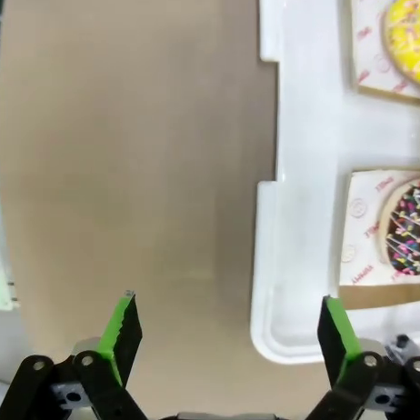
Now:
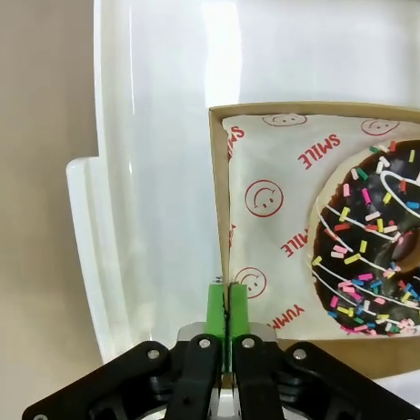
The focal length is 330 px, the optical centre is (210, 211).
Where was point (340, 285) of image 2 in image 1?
[399, 246]
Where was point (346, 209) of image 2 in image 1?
[402, 211]
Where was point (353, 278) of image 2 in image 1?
[405, 242]
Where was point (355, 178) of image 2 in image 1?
[405, 198]
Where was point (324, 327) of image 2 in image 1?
[382, 277]
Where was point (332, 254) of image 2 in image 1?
[396, 232]
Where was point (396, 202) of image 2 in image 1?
out of view
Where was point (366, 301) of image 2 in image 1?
[409, 254]
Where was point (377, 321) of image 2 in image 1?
[414, 264]
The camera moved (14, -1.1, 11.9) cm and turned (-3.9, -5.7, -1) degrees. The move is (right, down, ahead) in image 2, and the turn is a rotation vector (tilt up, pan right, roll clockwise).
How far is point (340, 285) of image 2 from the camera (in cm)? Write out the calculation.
In image 1: (399, 246)
Lens distortion: too large to triangulate
Depth ≈ 12.7 cm
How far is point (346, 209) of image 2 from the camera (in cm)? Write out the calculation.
In image 1: (402, 211)
Lens distortion: too large to triangulate
Depth ≈ 12.1 cm
